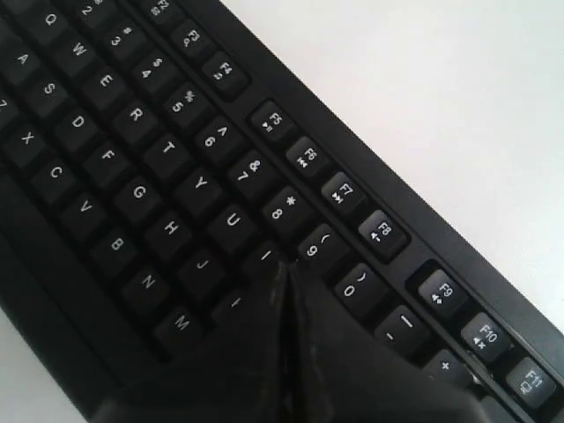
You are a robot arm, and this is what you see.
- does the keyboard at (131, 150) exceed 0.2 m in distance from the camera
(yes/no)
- No
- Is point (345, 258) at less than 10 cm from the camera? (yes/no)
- No
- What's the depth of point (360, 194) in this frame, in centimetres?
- 15.6 cm
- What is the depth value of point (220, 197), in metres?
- 0.161 m
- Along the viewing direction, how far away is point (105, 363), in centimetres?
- 15.6 cm
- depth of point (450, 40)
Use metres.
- 0.193 m
